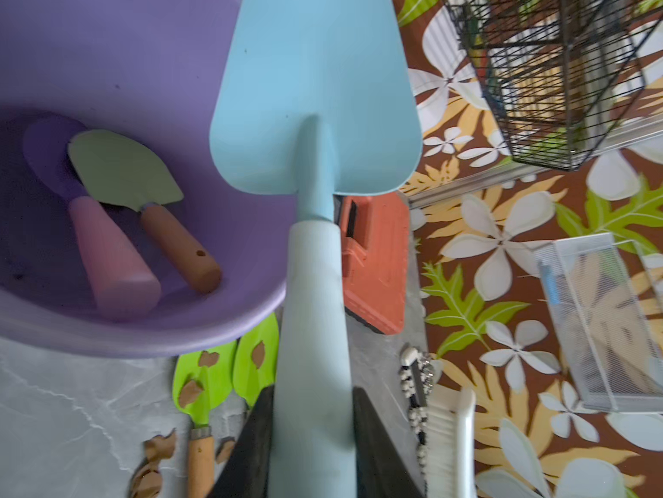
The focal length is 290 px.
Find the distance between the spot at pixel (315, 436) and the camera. Roughly 7.2 cm from the viewpoint.
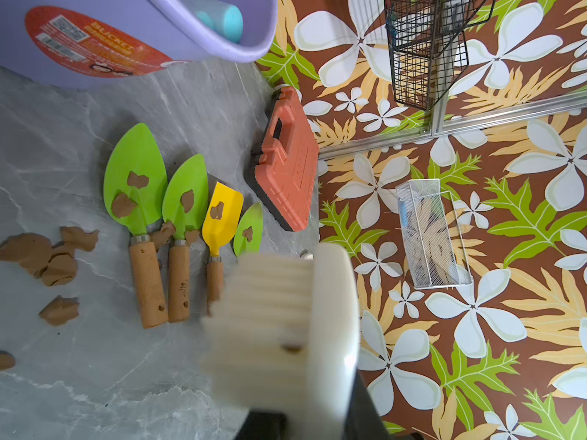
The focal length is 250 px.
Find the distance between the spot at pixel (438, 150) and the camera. Roughly 75.9 cm from the viewpoint.
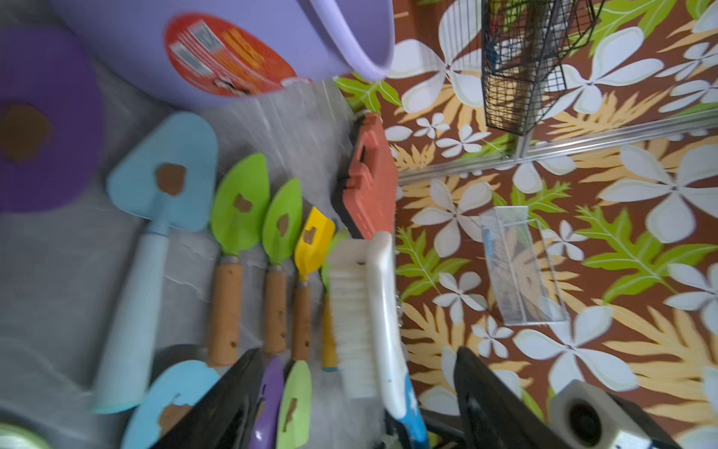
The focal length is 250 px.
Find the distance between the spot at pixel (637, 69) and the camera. Roughly 51.3 cm from the viewpoint.
